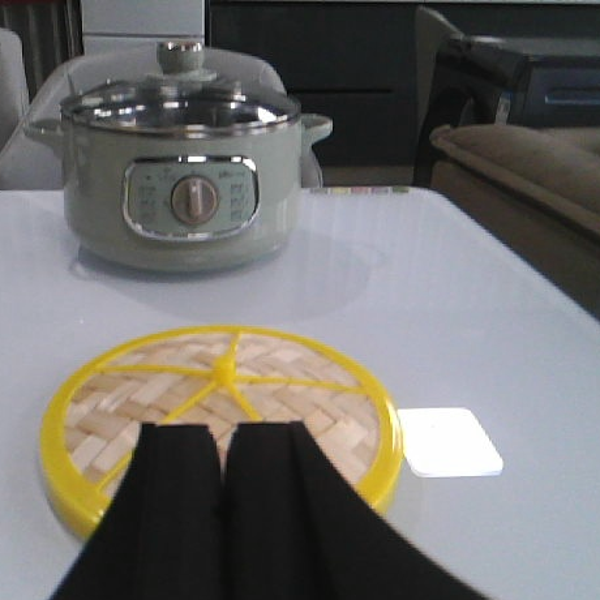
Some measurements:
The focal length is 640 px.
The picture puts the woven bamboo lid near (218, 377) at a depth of 39.4 cm.
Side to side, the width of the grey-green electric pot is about 23.7 cm.
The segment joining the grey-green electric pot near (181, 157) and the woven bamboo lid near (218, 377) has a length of 23.3 cm.
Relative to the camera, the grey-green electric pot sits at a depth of 55.1 cm.
